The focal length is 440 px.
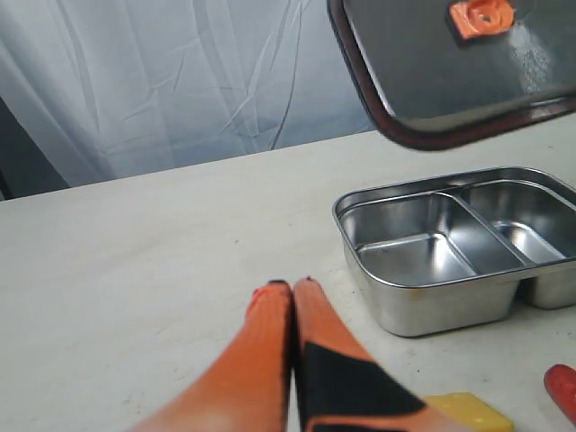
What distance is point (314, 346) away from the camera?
3.28 inches

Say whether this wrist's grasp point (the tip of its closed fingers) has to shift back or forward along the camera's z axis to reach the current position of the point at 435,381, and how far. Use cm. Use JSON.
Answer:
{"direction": "forward", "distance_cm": 18.2}

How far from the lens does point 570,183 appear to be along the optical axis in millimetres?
513

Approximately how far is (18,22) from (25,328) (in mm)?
409

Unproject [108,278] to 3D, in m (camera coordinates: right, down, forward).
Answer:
(-0.176, 0.082, 0.441)

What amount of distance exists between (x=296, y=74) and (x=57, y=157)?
0.395m

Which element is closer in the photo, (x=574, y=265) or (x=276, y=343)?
(x=276, y=343)

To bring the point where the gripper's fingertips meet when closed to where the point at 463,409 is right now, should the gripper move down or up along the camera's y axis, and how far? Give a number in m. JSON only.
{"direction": "down", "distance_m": 0.093}

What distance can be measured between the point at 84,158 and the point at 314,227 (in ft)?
1.375

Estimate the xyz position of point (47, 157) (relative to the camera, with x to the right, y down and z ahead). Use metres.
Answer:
(-0.371, -0.058, 0.694)

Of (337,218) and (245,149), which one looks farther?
(245,149)

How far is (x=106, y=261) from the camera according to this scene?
0.467 metres

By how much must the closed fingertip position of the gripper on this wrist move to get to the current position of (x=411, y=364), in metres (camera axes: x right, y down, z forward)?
(0.086, 0.087, 0.195)

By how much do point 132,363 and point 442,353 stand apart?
0.758ft

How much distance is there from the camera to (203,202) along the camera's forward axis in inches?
22.04

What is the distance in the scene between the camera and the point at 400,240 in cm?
44.5

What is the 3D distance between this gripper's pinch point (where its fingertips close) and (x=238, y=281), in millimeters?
302

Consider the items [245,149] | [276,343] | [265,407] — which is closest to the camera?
[265,407]

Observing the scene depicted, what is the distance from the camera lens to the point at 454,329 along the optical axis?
1.113ft

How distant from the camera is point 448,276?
0.398m

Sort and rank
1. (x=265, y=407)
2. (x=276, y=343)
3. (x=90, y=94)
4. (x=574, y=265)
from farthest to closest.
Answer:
(x=90, y=94)
(x=574, y=265)
(x=276, y=343)
(x=265, y=407)

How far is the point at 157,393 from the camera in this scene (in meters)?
0.314

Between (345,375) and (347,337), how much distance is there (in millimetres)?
14

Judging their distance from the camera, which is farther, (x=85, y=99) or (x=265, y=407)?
(x=85, y=99)

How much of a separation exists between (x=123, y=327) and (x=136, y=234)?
0.497 feet

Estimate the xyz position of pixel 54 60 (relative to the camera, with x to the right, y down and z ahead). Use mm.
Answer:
(-317, -184, 612)

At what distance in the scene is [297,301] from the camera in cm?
10.1
